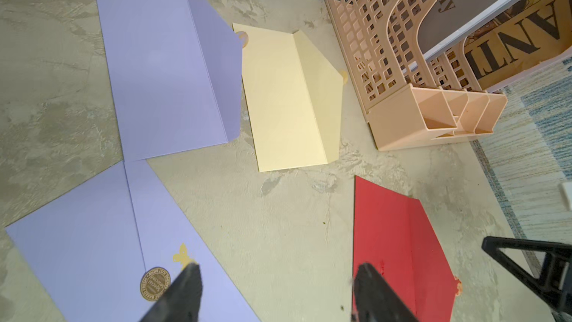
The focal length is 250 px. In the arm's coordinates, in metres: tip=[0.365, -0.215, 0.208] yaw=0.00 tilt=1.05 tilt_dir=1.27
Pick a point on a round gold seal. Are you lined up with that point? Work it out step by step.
Round gold seal: pixel (156, 279)
Spot straight below the gripper: (193, 279)
Offset right in the image ≈ -0.032 m
Offset up in the image ≈ 0.001 m
Image right, in the arm's axes = (cos(yaw), sin(yaw)) = (cos(0.00), sin(0.00)) = (1.000, 0.000)
Image up, in the arm's axes = (-sin(yaw), cos(yaw)) = (0.000, 1.000)
Move = offset right * image right + offset up * image up = -0.032 * (1.000, 0.000) + 0.001 * (0.000, 1.000) = (-0.032, 0.001) m
New position = tip + move = (0.365, -0.215) + (-0.032, 0.001) = (0.333, -0.214) m
Distance to move = sqrt((-0.032)^2 + 0.001^2) = 0.032 m
Lined up (within 0.02 m)? 0.032 >= 0.02, so no
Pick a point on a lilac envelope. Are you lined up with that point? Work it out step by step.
Lilac envelope: pixel (174, 53)
Spot straight below the gripper: (193, 279)
Offset right in the image ≈ -0.062 m
Offset up in the image ≈ 0.235 m
Image right, in the arm's axes = (cos(yaw), sin(yaw)) = (cos(0.00), sin(0.00)) = (1.000, 0.000)
Image up, in the arm's axes = (-sin(yaw), cos(yaw)) = (0.000, 1.000)
Move = offset right * image right + offset up * image up = -0.062 * (1.000, 0.000) + 0.235 * (0.000, 1.000) = (-0.062, 0.235) m
New position = tip + move = (0.365, -0.215) + (-0.062, 0.235) = (0.303, 0.020) m
Distance to move = sqrt((-0.062)^2 + 0.235^2) = 0.243 m
Lined up (within 0.02 m)? 0.243 >= 0.02, so no
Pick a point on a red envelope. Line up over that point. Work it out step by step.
Red envelope: pixel (396, 239)
Spot straight below the gripper: (193, 279)
Offset right in the image ≈ 0.280 m
Offset up in the image ≈ 0.047 m
Image right, in the arm's axes = (cos(yaw), sin(yaw)) = (cos(0.00), sin(0.00)) = (1.000, 0.000)
Image up, in the arm's axes = (-sin(yaw), cos(yaw)) = (0.000, 1.000)
Move = offset right * image right + offset up * image up = 0.280 * (1.000, 0.000) + 0.047 * (0.000, 1.000) = (0.280, 0.047) m
New position = tip + move = (0.365, -0.215) + (0.280, 0.047) = (0.645, -0.168) m
Distance to move = sqrt(0.280^2 + 0.047^2) = 0.284 m
Lined up before moving (within 0.02 m)? 0.284 >= 0.02, so no
